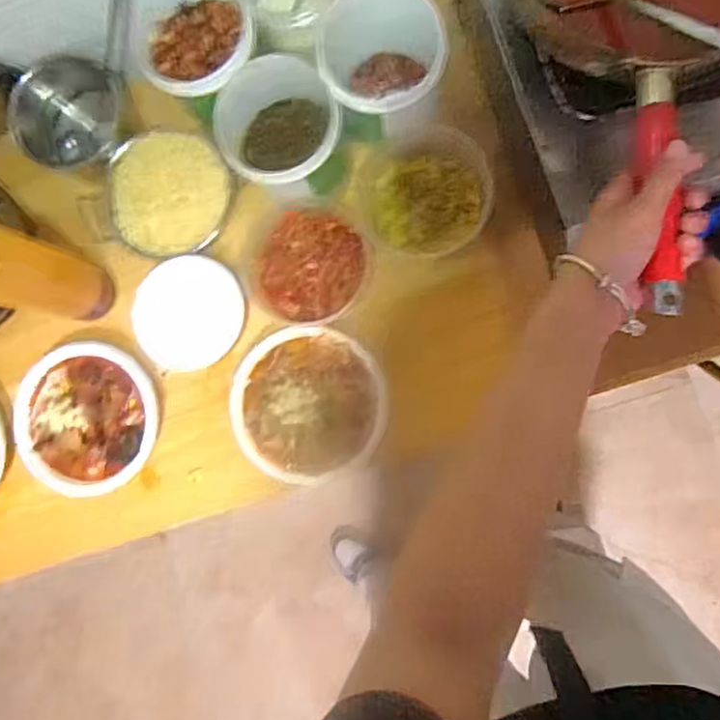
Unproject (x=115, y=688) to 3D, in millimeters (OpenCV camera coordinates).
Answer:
(-604, 812, 1553)

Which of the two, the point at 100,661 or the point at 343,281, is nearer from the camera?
the point at 343,281

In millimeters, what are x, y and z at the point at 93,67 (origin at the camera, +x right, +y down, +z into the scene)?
(-283, -308, 679)

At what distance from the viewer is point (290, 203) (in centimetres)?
67.0

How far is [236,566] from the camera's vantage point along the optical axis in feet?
4.992

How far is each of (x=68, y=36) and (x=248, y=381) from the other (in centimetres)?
39.8

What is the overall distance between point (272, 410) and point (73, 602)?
1.216 m

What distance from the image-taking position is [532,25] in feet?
1.735

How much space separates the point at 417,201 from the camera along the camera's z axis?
0.648 metres

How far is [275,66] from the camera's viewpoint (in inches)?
24.30

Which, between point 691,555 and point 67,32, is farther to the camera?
point 691,555

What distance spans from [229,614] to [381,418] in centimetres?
111.3

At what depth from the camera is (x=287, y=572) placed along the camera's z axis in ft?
4.996

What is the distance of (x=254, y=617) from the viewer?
60.23 inches

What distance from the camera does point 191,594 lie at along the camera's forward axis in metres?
1.527

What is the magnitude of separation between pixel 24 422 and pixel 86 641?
1083 mm

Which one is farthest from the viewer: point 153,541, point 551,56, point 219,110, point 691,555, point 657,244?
point 153,541

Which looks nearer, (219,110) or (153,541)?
(219,110)

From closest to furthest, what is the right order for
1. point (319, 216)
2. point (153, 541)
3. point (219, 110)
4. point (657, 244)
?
point (657, 244) → point (219, 110) → point (319, 216) → point (153, 541)

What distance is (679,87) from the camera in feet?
1.399

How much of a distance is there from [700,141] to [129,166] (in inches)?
20.82

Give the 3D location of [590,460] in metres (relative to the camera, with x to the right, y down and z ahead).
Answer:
(0.485, 0.216, 1.342)

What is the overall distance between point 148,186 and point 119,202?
38 millimetres
